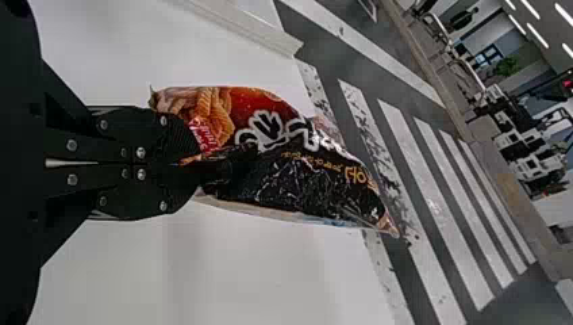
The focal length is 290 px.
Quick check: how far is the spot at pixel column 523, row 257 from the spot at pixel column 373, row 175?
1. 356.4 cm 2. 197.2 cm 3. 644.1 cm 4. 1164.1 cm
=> 1
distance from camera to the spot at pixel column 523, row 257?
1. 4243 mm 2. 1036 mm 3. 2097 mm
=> 1
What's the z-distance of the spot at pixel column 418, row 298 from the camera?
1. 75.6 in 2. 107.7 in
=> 1
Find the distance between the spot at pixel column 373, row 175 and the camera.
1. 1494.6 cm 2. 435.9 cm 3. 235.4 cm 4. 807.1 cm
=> 3
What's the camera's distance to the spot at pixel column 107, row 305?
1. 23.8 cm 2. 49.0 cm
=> 1
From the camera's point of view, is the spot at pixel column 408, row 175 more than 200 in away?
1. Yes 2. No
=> 2
